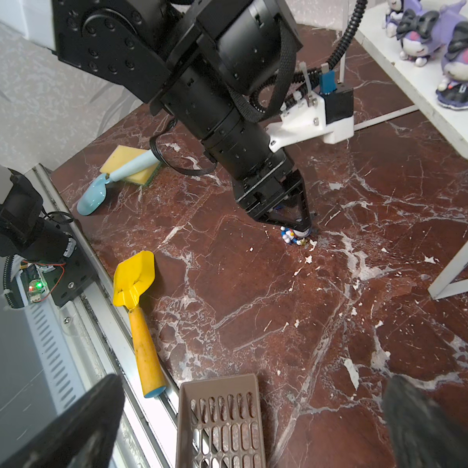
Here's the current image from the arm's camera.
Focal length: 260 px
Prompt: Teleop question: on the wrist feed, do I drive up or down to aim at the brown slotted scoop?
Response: Down

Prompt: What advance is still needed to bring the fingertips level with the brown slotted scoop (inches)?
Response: 3.7 inches

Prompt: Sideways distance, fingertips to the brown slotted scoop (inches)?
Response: 1.2 inches left

